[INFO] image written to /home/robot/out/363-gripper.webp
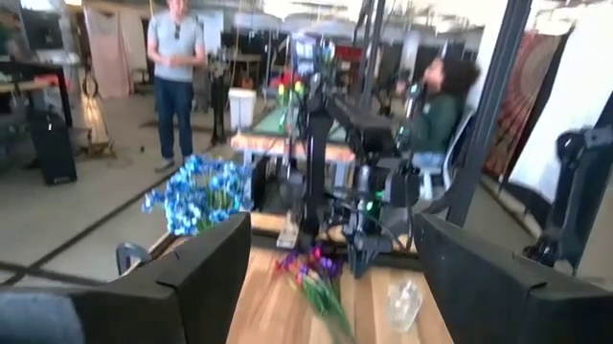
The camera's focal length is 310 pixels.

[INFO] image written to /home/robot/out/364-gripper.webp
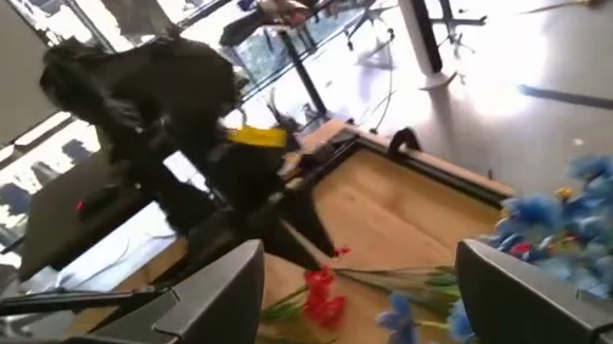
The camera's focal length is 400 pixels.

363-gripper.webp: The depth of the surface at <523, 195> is 2.85 metres.
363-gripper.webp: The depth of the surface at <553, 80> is 2.58 metres.
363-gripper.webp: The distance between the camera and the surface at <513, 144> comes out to 2.97 metres.
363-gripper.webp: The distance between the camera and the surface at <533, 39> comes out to 2.89 metres.
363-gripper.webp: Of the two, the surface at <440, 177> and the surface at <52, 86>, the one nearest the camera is the surface at <440, 177>.
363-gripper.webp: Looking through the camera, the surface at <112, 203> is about 2.70 metres away.
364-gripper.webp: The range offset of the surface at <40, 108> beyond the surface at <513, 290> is 2.76 metres.
